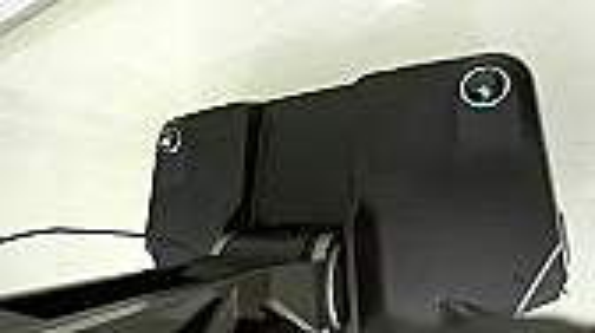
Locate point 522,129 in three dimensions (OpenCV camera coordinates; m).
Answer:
(0.271, -0.044, 0.382)

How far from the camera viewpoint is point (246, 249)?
404 mm

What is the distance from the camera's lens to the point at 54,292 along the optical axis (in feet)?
0.759

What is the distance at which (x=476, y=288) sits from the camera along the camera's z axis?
0.370 metres

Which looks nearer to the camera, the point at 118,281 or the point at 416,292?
the point at 118,281

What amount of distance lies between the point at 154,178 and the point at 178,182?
0.232ft

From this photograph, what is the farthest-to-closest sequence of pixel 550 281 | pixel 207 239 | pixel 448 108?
pixel 207 239
pixel 448 108
pixel 550 281

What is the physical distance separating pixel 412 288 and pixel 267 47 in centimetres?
73.9

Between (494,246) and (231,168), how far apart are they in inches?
15.78

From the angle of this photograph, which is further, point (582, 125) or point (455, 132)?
point (582, 125)

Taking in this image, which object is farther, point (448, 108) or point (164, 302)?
point (448, 108)

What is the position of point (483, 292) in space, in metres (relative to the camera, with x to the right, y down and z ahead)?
(0.215, 0.146, 0.367)

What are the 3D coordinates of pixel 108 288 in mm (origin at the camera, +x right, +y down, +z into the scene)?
(-150, 98, 253)

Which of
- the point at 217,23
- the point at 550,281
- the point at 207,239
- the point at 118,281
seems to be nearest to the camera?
the point at 118,281

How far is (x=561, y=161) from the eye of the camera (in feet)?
1.923

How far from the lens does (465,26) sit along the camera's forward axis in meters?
0.691

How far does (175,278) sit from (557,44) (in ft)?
2.540

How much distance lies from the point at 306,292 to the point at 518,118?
32.5 centimetres

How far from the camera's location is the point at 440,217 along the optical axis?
1.310 ft

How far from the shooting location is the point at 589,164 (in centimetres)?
56.8

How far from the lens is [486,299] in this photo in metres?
0.364

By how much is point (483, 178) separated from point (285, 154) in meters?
0.303

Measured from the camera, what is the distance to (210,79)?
0.978 metres
